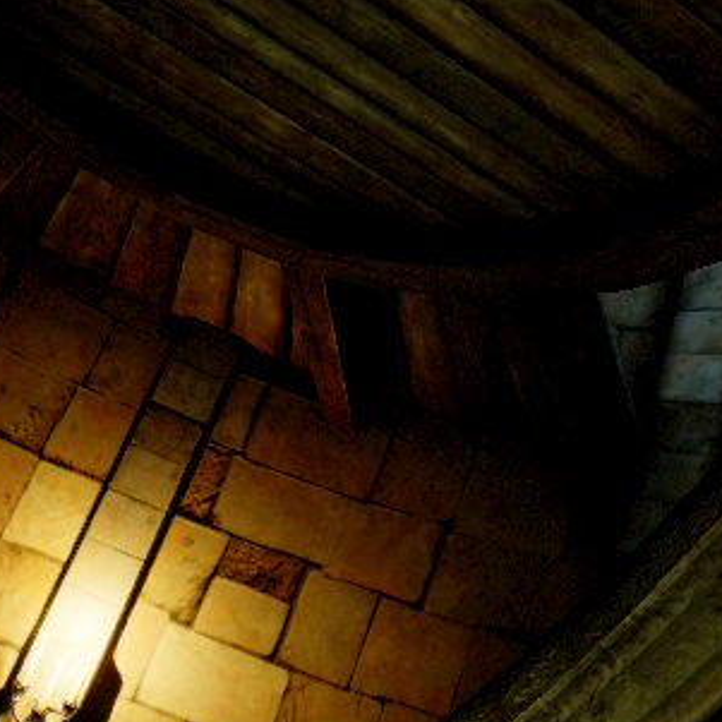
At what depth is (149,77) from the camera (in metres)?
3.13

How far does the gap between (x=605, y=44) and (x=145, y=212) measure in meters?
3.20

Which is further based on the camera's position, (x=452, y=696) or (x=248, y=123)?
(x=452, y=696)

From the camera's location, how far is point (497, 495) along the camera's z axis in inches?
221

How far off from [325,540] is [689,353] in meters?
2.89

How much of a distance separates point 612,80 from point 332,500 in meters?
4.03

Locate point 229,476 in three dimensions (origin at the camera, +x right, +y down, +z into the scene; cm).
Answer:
(-103, 90, 582)

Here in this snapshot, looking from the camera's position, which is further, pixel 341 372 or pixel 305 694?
pixel 305 694

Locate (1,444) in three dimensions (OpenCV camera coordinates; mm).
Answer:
(-2639, 625, 5406)

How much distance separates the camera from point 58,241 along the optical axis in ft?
18.5

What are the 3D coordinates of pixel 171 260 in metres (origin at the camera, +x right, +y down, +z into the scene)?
(-1.32, -0.68, 5.26)

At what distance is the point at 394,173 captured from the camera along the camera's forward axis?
3150 millimetres

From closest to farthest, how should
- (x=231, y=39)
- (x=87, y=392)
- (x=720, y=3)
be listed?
1. (x=720, y=3)
2. (x=231, y=39)
3. (x=87, y=392)

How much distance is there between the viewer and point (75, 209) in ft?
16.6

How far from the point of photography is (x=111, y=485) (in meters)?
5.49

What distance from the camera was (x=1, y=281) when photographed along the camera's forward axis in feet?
18.4

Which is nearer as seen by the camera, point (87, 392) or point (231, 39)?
point (231, 39)

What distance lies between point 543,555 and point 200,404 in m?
2.74

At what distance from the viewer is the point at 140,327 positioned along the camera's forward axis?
19.8 feet

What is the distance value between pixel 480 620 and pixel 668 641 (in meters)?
3.28

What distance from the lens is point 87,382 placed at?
5767 millimetres

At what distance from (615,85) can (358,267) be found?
4.56 ft

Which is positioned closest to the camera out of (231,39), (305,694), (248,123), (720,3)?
(720,3)
